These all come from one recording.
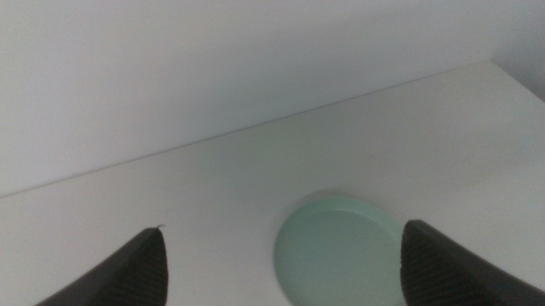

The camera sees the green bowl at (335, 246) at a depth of 20.9 inches.
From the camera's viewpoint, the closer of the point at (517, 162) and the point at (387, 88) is the point at (517, 162).
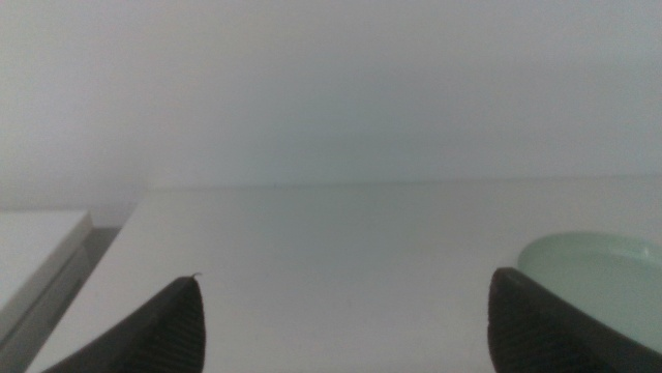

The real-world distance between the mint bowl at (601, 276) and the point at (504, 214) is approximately 5.7 inches.
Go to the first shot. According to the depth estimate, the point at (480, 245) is 21.3 inches from the camera.
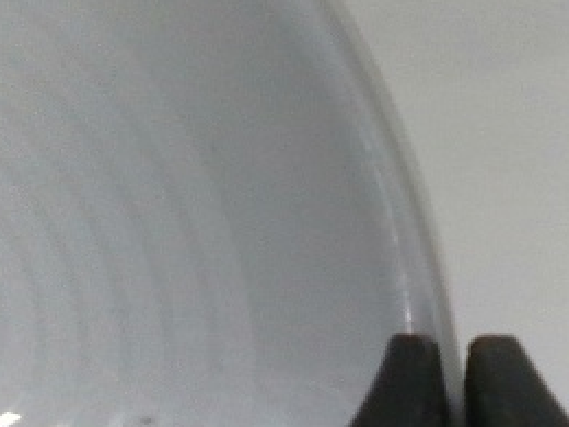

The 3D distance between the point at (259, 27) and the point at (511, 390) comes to 2.3 inches.
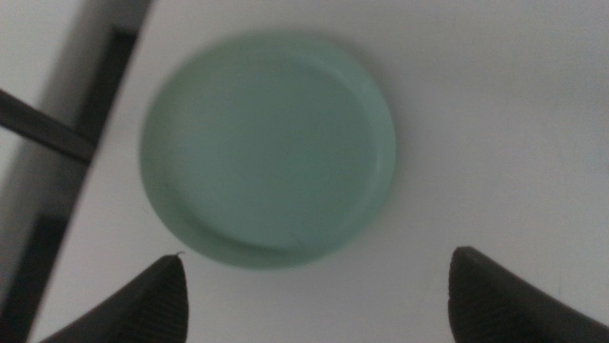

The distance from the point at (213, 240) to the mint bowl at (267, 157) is 2.9 inches.
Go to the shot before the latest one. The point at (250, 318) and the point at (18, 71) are 1.8 inches apart.
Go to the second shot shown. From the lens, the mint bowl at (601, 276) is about 18.3 inches away.
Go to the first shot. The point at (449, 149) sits 26.0 inches from the camera.
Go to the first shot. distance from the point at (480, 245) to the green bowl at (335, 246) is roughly 8.0 inches
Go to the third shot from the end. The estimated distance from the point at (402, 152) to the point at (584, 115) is 9.8 inches.
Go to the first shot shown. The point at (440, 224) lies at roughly 22.2 inches from the camera.
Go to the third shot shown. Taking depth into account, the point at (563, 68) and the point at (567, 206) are 1.3 inches apart.
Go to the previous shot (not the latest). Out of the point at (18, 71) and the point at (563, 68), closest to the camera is the point at (18, 71).
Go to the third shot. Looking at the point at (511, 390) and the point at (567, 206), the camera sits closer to the point at (511, 390).
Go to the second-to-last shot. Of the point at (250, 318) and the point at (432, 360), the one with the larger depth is the point at (250, 318).
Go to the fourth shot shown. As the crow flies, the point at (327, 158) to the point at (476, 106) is 5.0 inches.
